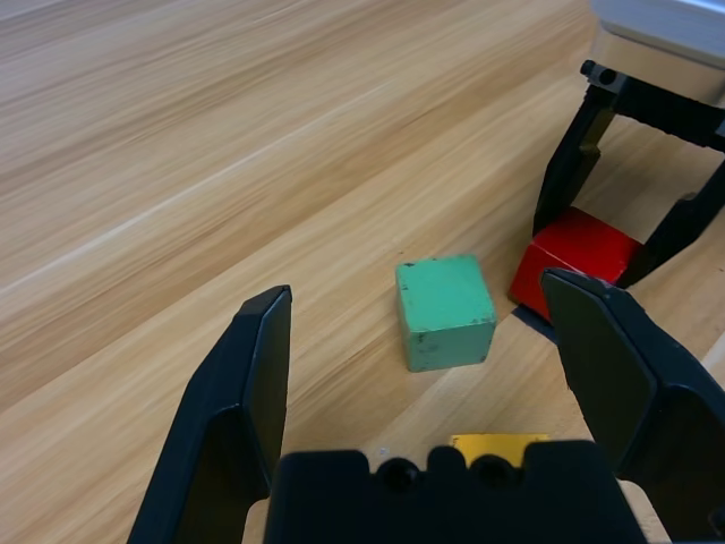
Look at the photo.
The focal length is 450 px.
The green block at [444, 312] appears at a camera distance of 202 millimetres.
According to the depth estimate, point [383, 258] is 274 millimetres from the camera.
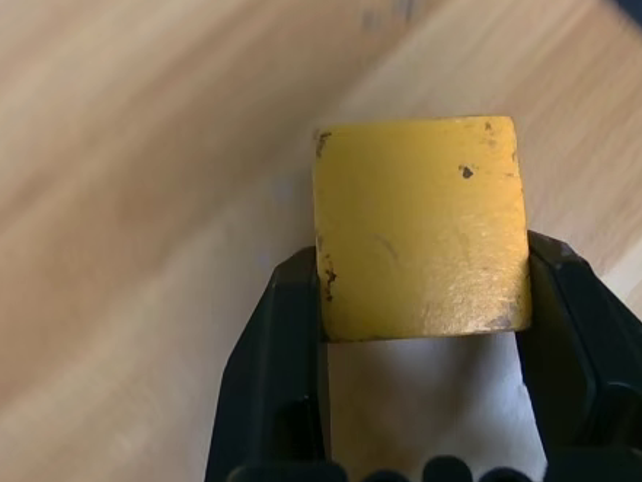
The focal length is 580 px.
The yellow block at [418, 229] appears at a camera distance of 108 millimetres.
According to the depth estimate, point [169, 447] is 145 millimetres from the camera.
